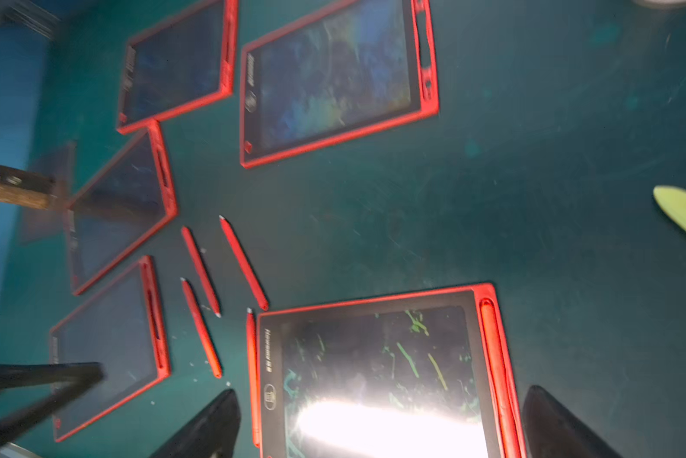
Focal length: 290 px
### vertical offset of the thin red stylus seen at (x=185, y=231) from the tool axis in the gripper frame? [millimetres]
58 millimeters down

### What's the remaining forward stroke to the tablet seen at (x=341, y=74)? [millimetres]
about 279 millimeters

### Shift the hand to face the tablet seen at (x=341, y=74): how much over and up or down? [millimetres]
38 millimeters to the left; 98 millimeters up

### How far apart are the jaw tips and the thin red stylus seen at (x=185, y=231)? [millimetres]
about 351 millimeters

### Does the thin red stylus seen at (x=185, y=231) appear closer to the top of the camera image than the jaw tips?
yes

